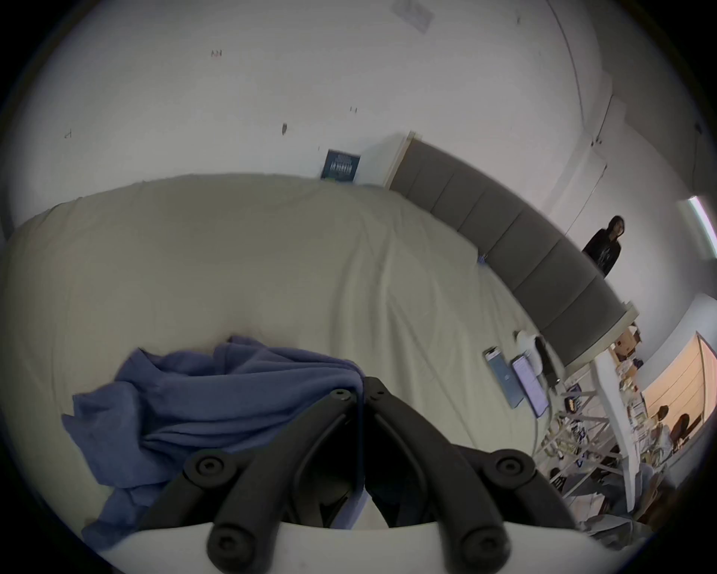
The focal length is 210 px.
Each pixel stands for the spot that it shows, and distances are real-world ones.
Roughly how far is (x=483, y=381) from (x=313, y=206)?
0.620 meters

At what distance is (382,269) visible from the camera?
467 millimetres

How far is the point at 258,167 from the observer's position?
73.6cm

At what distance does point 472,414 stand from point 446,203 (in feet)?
2.470

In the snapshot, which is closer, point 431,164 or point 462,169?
point 462,169

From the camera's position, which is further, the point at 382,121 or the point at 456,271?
the point at 382,121

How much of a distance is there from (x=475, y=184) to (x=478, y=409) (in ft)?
2.406

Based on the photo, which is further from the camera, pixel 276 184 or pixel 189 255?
pixel 276 184

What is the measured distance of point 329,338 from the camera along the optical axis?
0.986ft

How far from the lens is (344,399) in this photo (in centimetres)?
8.7

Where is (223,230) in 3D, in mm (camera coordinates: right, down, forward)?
(-292, -125, 389)

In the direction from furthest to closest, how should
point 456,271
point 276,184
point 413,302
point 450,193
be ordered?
1. point 450,193
2. point 276,184
3. point 456,271
4. point 413,302

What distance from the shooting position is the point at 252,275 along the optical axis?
33.3 cm

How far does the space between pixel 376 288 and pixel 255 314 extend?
0.229 metres

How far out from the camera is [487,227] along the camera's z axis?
2.120ft

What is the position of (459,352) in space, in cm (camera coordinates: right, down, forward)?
(19.2, 12.3, 36.6)

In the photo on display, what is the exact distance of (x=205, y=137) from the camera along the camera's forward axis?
518mm

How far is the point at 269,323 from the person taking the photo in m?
0.284

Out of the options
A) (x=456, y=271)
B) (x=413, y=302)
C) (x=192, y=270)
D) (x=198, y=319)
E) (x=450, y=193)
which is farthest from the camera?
(x=450, y=193)

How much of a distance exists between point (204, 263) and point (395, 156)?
1.030 m

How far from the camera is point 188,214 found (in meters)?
0.386

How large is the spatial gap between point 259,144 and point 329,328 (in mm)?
811

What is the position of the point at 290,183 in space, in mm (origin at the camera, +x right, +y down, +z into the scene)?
(-250, -381, 692)
